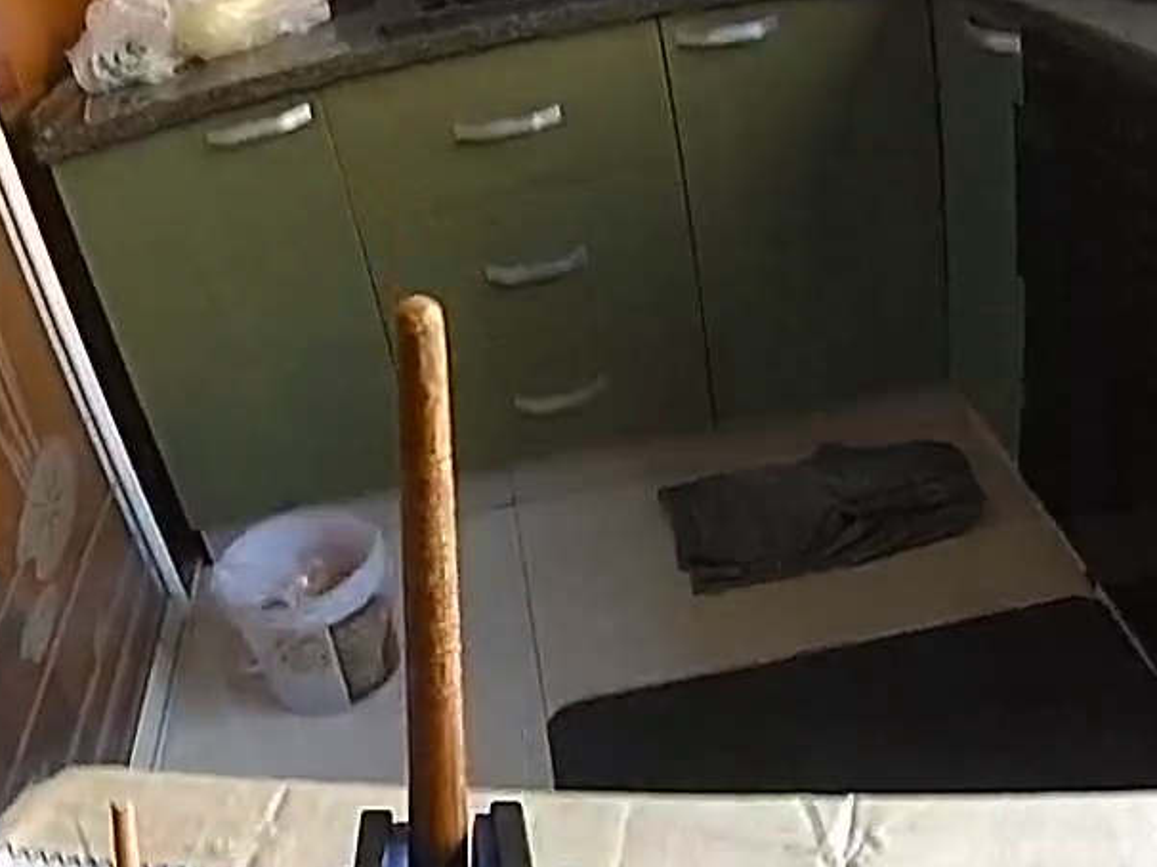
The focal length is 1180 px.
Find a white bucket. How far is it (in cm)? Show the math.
Location: (296, 579)
Edge pixels: (269, 518), (371, 691)
Size in pixels = √((371 − 269)² + (691 − 518)²) = 201 px
Actual size ≈ 28.7 cm
Distance = focal length × actual size ÷ size in pixels = 1180 × 28.7 ÷ 201 = 168.5 cm
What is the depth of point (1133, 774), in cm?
116.8
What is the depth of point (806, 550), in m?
1.649
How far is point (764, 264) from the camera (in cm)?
165.2
